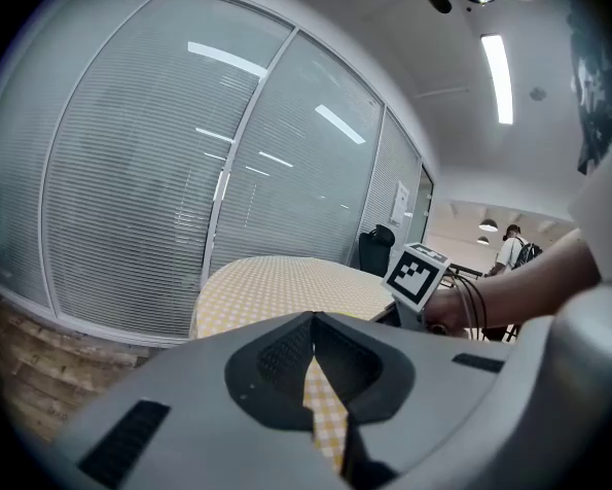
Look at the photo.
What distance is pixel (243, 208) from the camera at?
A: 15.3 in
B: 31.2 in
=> B
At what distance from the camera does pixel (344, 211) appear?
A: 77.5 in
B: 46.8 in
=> B
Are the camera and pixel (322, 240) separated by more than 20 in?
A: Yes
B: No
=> A
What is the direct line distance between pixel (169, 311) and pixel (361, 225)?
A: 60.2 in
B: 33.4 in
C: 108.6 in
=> A
